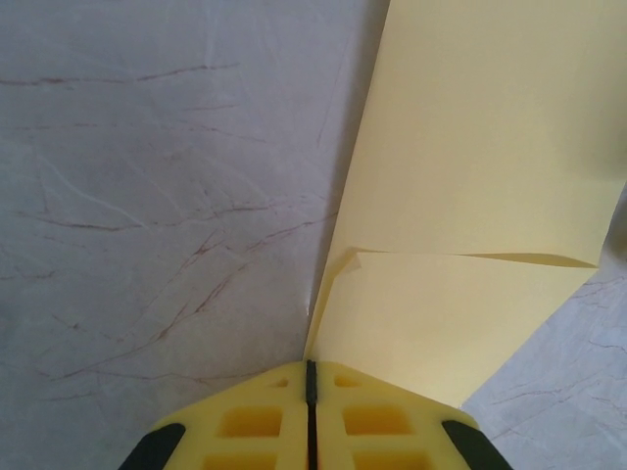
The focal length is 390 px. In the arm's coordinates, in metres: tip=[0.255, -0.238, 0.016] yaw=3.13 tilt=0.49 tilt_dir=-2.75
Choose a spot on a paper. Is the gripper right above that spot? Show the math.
Paper: at (488, 154)
Where the gripper would land: (308, 378)
Gap right in the picture ≈ 0.049 m
Gap up in the picture ≈ 0.053 m
Picture right, in the arm's axes = (cos(yaw), sin(yaw)) = (cos(3.13), sin(3.13)) = (-1.000, 0.012)
Picture up, in the arm's axes = (-sin(yaw), cos(yaw)) = (-0.012, -1.000)
Move = gap right × picture right + gap up × picture up = 0.049 × (-1.000, 0.012) + 0.053 × (-0.012, -1.000) = (-0.050, -0.052) m
Target = tip + move = (0.255, -0.238) + (-0.050, -0.052) = (0.205, -0.290) m
Distance to move = √((-0.050)² + (-0.052)²) = 0.072 m
Lined up (within 0.02 m)? 0.072 ≥ 0.02, so no
